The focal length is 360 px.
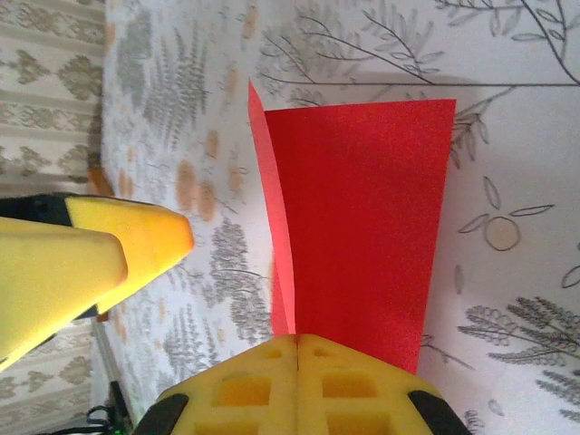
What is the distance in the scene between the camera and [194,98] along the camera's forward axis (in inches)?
10.13

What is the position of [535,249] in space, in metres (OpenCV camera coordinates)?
(0.062, 0.008, 0.089)

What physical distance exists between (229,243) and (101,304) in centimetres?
8.1

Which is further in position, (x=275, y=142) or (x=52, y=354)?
(x=52, y=354)

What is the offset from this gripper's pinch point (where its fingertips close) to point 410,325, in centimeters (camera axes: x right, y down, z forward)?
(3.7, -0.1, 2.1)

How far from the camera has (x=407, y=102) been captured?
0.360 feet

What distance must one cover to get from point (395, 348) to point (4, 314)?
11.1 cm

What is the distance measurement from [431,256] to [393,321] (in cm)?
2.5

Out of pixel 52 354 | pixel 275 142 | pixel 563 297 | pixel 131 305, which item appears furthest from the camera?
pixel 52 354

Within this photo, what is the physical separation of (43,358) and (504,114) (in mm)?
840

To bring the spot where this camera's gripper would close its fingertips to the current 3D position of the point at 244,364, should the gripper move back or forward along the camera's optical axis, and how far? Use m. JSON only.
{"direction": "back", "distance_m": 0.020}

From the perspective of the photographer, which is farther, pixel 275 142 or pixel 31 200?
pixel 31 200

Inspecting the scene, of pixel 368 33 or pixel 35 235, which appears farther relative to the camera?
pixel 368 33

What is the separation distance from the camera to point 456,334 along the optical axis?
10.6 cm

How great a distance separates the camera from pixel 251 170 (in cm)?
19.7

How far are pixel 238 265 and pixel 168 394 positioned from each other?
0.149m

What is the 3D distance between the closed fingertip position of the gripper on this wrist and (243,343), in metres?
0.128

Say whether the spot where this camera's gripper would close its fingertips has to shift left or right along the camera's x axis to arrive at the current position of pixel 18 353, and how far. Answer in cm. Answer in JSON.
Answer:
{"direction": "left", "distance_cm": 7.1}

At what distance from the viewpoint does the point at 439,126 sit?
10.4 centimetres

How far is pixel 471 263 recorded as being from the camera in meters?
0.102

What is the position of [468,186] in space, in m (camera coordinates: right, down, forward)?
(0.051, -0.009, 0.102)

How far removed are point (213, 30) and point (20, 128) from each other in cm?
48.7

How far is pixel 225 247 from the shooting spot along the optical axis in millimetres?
226

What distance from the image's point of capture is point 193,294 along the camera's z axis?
270 millimetres

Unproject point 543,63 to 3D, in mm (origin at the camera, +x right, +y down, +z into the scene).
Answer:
(62, -38, 86)

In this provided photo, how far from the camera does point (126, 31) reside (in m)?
0.410

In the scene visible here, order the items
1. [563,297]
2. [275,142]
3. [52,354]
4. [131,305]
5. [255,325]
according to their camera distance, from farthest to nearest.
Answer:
[52,354], [131,305], [255,325], [275,142], [563,297]
